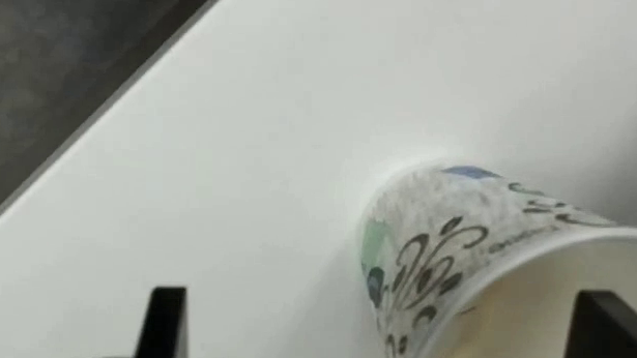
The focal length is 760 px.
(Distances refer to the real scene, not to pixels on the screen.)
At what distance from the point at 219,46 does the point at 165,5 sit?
867mm

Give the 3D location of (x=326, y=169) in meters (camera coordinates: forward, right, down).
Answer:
(0.277, 0.002, -0.003)

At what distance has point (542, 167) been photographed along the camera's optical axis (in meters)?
0.290

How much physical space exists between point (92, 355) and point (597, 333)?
195mm

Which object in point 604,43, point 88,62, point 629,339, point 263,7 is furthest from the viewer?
point 88,62

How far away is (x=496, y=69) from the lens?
27.7 cm

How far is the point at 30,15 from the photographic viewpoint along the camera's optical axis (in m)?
1.053

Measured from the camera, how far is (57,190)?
26.3 cm

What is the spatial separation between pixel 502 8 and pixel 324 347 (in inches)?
5.48

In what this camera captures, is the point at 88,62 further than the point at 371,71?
Yes

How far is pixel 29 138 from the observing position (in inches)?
43.30

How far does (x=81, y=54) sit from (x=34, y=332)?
871 mm

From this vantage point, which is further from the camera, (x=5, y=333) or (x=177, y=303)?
(x=5, y=333)

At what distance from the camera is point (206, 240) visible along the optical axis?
27.7cm

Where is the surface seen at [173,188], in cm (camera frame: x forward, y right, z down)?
(26.9, -5.2, 0.3)

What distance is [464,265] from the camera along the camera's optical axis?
0.611 ft

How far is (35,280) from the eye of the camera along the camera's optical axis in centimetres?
27.0
